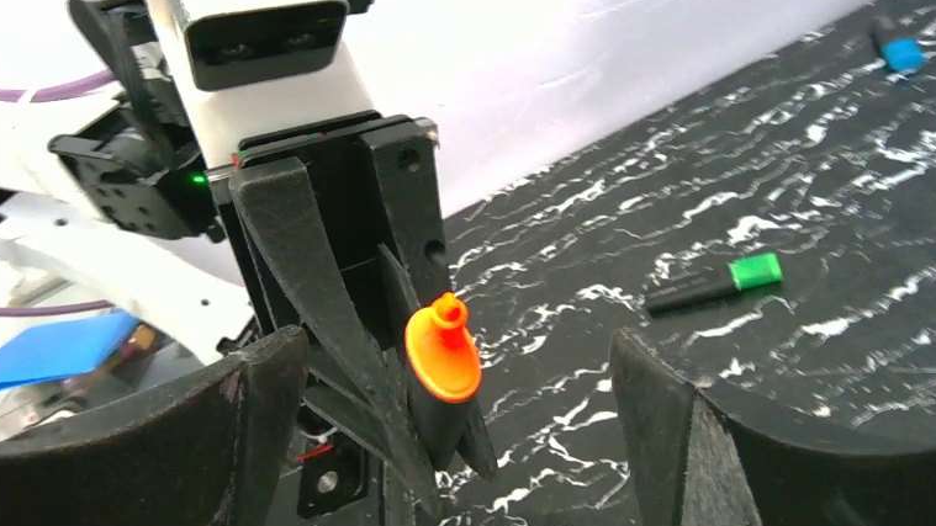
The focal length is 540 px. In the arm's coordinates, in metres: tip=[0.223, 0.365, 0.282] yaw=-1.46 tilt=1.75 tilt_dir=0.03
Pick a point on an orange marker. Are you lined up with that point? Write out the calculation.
Orange marker: at (439, 341)
Going straight down, the gripper lands: below the picture
Offset right in the picture ≈ 0.002 m
Offset up in the picture ≈ -0.014 m, ignoring height (the point only appears above the landing spot because of the viewpoint)
Picture right, in the arm's axes = (cos(yaw), sin(yaw)) = (cos(-1.46), sin(-1.46)) = (0.111, -0.994)
Picture up, in the arm's axes = (-sin(yaw), cos(yaw)) = (0.994, 0.111)
Move = offset right × picture right + offset up × picture up = 0.002 × (0.111, -0.994) + (-0.014) × (0.994, 0.111) = (-0.014, -0.004) m
Goal = tip + move = (0.223, 0.365) + (-0.014, -0.004) = (0.209, 0.361) m
Distance to move = √((-0.014)² + (-0.004)²) = 0.015 m
Lined up (within 0.02 m)? 0.015 < 0.02, so yes
